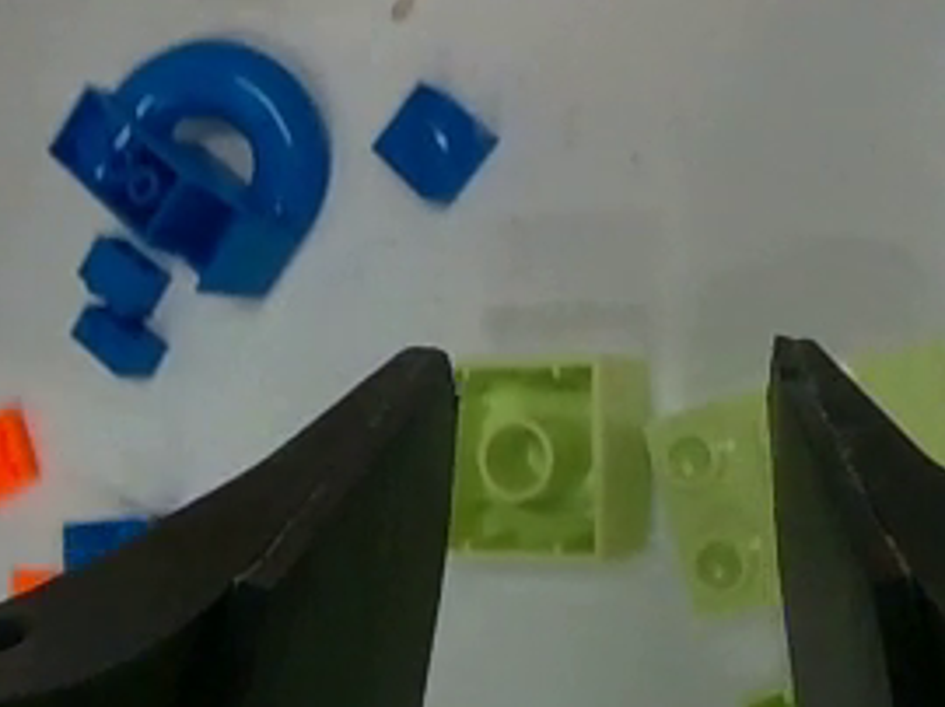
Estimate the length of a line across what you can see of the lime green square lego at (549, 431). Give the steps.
True size ≈ 3.1 cm
Endpoints: (549, 362), (549, 558)
Size in the image = 558 - 362 = 196 px
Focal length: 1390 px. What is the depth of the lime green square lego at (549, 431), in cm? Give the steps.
Depth = focal length * true size / size in the image = 1390 * 3.1 / 196 = 22.0 cm
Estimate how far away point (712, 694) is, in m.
0.23
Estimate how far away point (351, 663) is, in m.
0.10
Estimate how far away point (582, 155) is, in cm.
24.7
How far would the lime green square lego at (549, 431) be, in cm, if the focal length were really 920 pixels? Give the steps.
Depth = focal length * true size / size in the image = 920 * 3.1 / 196 = 14.6 cm
